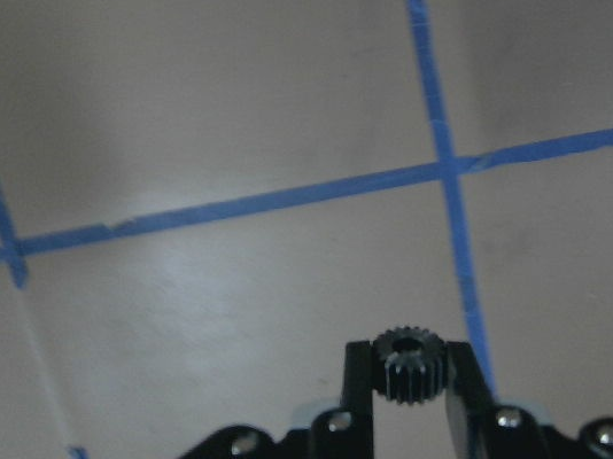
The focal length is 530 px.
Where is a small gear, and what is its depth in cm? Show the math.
Pixel: (410, 373)
Edge pixels: (407, 327), (411, 404)
Span in pixels = √((411 - 407)² + (404 - 327)²) = 77 px
Actual span ≈ 2.2 cm
Depth = focal length × actual span / span in pixels = 530 × 2.2 / 77 = 15.1 cm
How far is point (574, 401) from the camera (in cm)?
32.2
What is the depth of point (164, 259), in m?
0.30
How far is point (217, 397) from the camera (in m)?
0.32
